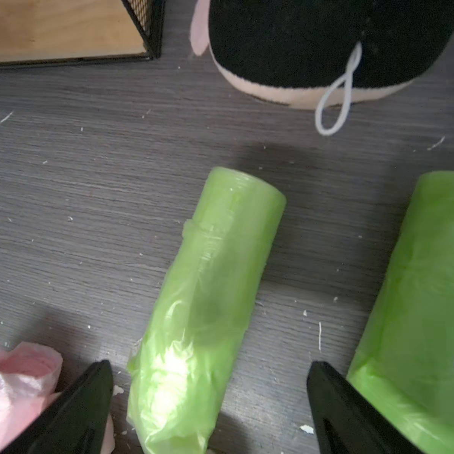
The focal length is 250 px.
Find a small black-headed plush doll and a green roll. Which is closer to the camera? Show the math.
Small black-headed plush doll: at (292, 49), depth: about 10.8 cm
Green roll: at (181, 366), depth: about 13.3 cm
Depths: 10.8 < 13.3
Closer to the camera: small black-headed plush doll
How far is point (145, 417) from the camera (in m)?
0.136
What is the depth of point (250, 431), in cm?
16.9
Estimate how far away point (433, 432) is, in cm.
10.9
